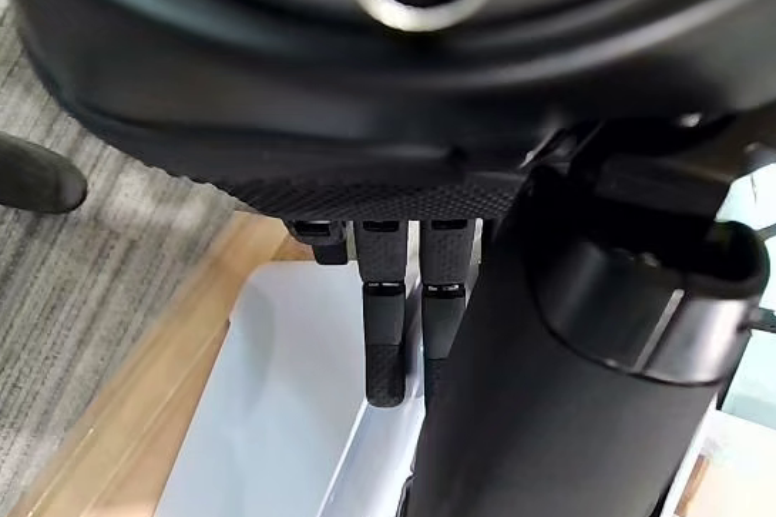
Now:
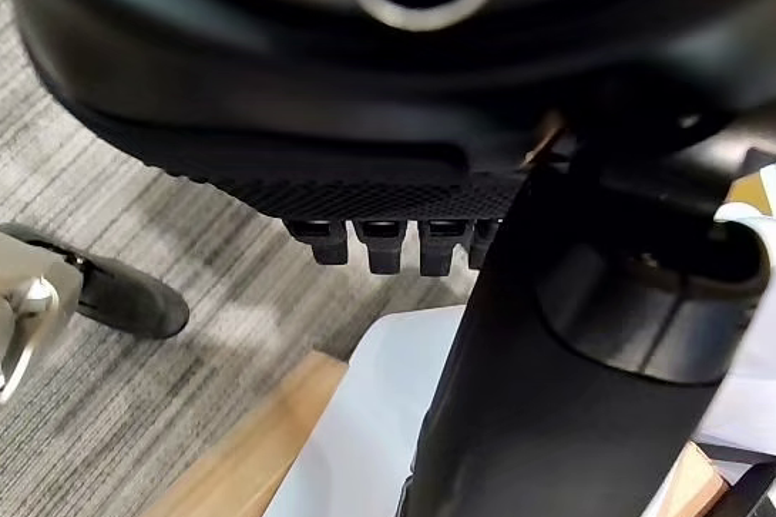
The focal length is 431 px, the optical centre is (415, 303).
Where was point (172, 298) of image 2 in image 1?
[61, 163]
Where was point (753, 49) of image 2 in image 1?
on the gripper
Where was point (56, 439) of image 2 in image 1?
out of view
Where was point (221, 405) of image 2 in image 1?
[153, 276]
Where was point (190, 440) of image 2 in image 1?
[129, 316]
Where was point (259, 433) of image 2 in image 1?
[198, 295]
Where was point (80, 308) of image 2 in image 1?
out of view
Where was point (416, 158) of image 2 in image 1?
on the gripper
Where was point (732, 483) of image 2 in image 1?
hidden
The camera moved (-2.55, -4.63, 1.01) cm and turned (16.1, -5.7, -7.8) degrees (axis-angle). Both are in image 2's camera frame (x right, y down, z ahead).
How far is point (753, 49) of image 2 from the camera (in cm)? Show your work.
Match in image 1: it moves with the camera, so can't triangulate
Estimated depth ≈ 4.3 cm
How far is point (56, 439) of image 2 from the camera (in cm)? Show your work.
Match in image 1: out of view, so can't triangulate
Estimated depth ≈ 46.7 cm
